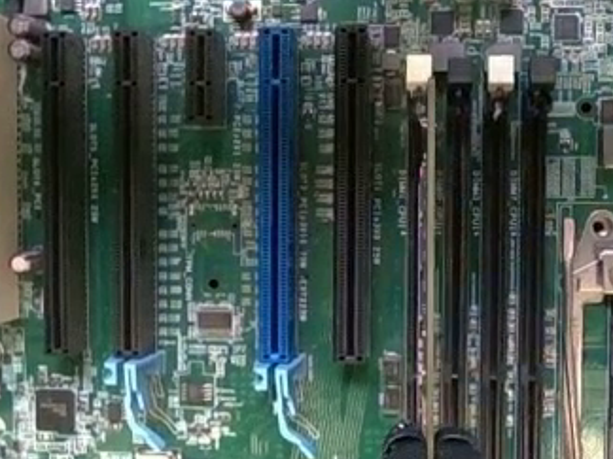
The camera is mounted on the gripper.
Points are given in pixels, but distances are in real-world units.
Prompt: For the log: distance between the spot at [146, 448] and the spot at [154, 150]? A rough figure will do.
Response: 9 cm

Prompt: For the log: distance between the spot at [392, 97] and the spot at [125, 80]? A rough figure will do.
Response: 7 cm

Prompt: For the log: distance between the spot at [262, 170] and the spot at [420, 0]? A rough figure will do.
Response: 6 cm

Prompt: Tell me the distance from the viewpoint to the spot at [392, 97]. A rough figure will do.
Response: 20 cm

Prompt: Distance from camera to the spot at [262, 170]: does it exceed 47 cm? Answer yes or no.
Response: No

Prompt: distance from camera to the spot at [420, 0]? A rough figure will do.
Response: 20 cm

